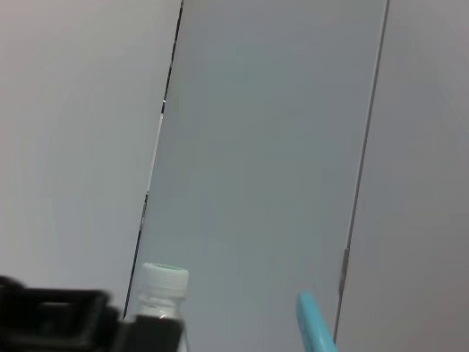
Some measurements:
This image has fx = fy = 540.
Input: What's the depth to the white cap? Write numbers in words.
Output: thirteen inches
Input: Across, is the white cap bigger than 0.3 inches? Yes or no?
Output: yes
